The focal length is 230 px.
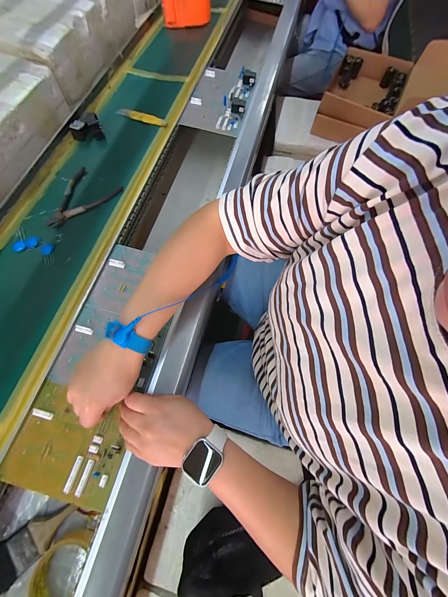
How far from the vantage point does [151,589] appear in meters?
0.434

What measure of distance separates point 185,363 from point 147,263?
192mm

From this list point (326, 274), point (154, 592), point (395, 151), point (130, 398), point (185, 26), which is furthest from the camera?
point (185, 26)

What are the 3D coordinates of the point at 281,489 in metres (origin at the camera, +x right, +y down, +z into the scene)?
(0.073, 0.241, 0.296)

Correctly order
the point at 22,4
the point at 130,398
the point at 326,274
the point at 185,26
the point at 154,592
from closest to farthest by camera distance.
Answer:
the point at 326,274, the point at 130,398, the point at 154,592, the point at 22,4, the point at 185,26

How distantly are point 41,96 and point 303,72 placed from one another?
3.423 feet

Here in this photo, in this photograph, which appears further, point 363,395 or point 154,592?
point 154,592

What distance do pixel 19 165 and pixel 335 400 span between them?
70.7cm

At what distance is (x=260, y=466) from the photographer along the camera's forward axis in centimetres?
30.2

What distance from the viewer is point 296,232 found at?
269mm

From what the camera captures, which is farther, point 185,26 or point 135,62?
point 185,26

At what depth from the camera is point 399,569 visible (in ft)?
0.540

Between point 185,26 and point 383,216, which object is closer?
point 383,216

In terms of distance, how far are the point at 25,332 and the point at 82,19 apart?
0.777 metres

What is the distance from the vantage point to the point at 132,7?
71.0 centimetres

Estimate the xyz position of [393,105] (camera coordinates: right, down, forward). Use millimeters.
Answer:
(580, -660, 803)

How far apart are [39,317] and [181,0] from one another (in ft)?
2.941

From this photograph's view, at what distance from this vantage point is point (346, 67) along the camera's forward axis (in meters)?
0.890

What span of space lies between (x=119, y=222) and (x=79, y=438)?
357 millimetres

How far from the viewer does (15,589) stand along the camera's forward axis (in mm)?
326

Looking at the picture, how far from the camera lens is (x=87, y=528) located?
352 millimetres

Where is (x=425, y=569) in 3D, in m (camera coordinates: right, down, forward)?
(0.128, 0.172, 0.149)

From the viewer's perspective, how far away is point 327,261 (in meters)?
0.227
